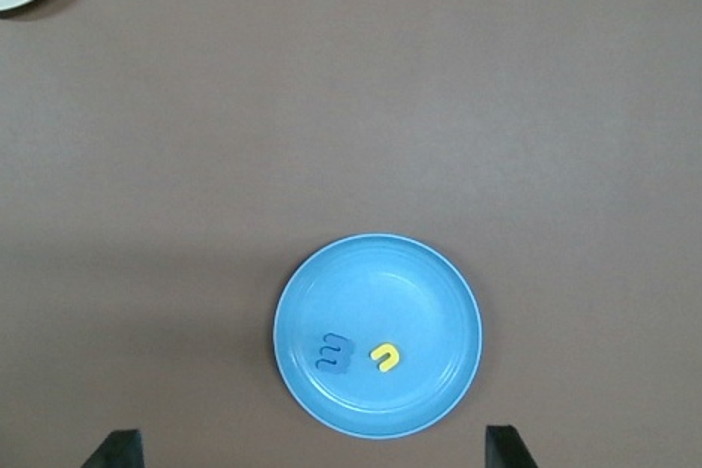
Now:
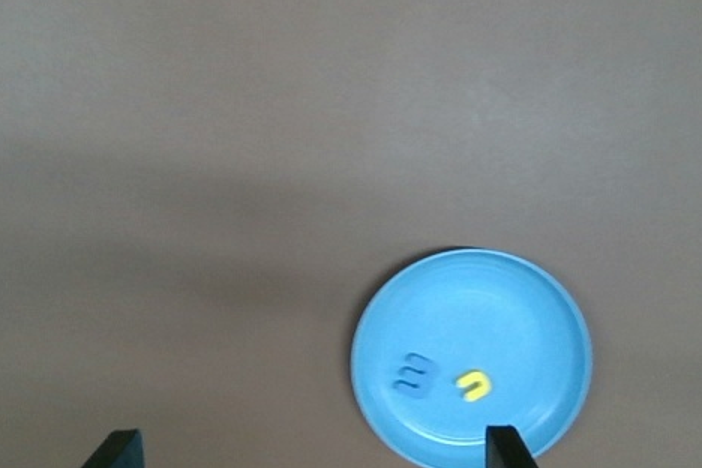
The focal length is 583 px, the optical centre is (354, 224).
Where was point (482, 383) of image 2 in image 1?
[392, 354]
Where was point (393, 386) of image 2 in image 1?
[315, 365]
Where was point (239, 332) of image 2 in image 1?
[177, 330]
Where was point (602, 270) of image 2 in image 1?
[486, 244]
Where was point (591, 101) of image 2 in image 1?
[457, 99]
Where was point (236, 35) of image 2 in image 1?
[152, 75]
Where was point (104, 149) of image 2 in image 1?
[49, 182]
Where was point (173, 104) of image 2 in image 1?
[104, 138]
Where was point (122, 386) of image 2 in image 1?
[79, 389]
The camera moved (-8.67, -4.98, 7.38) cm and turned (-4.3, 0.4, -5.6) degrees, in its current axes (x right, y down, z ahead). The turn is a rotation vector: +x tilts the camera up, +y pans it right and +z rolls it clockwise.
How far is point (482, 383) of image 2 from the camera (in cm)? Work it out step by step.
In image 1: (392, 354)
Lens distortion: small
With the camera's turn undone = (392, 354) rotated by (4.3, -0.4, 5.6) degrees = (377, 312)
Parallax in x = 377 - 482 = -105 px
Pixels from centre = 377 - 354 = 23 px
Depth = (focal length · move right - pixels from centre · move ahead) / parallax = (583 · (-8.67) - 23 · 7.38) / (-105) = (-5054.61 - 169.74) / (-105) = -5224.35 / (-105) = 49.8 cm
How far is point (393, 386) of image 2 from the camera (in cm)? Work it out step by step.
In image 1: (315, 365)
Lens distortion: small
With the camera's turn undone = (315, 365) rotated by (4.3, -0.4, 5.6) degrees = (300, 315)
Parallax in x = 300 - 393 = -93 px
Pixels from centre = 300 - 354 = -54 px
Depth = (focal length · move right - pixels from centre · move ahead) / parallax = (583 · (-8.67) - (-54) · 7.38) / (-93) = (-5054.61 - (-398.52)) / (-93) = -4656.09 / (-93) = 50.1 cm
